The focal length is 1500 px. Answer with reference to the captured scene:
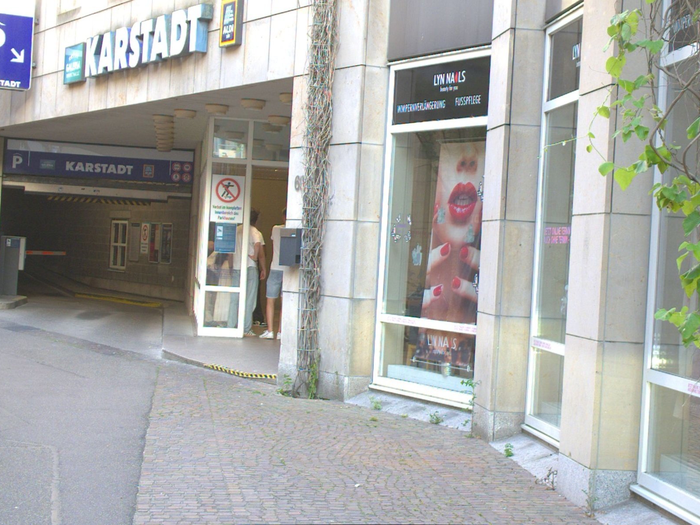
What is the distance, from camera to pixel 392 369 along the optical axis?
14.5m

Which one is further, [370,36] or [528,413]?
[370,36]

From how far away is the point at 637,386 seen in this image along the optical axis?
28.7 feet

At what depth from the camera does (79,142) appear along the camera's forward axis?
2853cm

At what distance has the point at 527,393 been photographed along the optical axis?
38.4ft

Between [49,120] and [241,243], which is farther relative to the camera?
[49,120]

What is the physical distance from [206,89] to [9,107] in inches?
362

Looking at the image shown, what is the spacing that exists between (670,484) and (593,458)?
0.58 meters

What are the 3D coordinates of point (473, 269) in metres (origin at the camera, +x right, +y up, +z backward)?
(1.10, -0.06, -13.41)

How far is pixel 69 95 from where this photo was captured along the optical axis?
23173 mm

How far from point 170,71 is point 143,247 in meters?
15.6

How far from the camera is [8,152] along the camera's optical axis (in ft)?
92.3

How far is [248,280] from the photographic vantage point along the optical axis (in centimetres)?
2166

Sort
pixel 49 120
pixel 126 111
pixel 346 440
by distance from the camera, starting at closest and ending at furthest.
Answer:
pixel 346 440, pixel 126 111, pixel 49 120

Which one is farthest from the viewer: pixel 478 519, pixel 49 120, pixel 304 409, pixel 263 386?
pixel 49 120

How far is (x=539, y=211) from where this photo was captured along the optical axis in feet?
38.3

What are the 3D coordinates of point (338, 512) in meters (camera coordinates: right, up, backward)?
(-0.06, -1.42, -8.58)

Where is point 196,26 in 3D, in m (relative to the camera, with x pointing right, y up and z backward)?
(-1.85, 2.83, -18.08)

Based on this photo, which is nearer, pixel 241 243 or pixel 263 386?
pixel 263 386

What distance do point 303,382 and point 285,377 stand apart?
48cm

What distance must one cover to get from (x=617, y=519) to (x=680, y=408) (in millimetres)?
747

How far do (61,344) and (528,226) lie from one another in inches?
399

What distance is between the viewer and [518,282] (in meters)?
11.7
